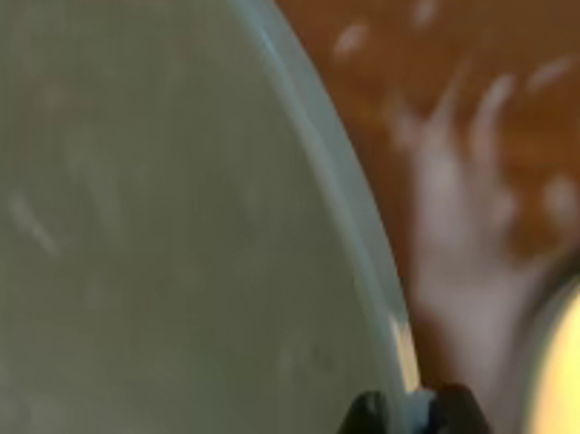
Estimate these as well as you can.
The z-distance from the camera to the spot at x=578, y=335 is 38.5 cm.
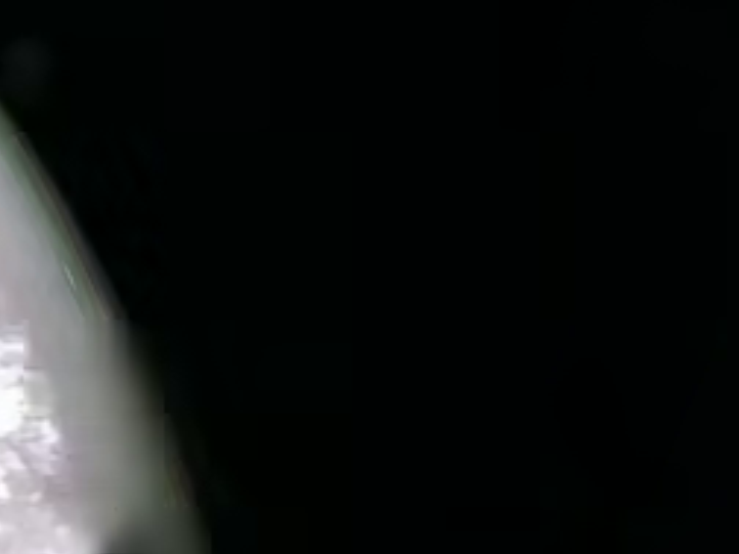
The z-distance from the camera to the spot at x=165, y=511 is 9.9 cm.
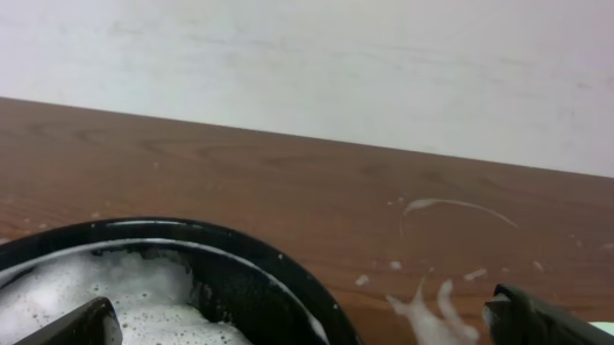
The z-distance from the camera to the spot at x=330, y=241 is 39.7 cm.
